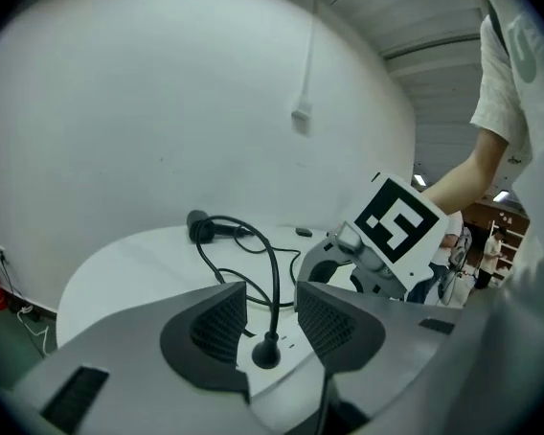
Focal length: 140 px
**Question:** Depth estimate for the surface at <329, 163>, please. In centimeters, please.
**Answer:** About 75 cm

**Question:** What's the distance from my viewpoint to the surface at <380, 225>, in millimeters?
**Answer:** About 101 mm

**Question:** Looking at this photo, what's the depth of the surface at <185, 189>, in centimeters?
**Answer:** About 49 cm

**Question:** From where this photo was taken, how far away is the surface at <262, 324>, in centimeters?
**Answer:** About 19 cm

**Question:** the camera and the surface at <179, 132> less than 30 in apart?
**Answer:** Yep

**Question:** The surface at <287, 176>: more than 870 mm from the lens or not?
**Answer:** Nope

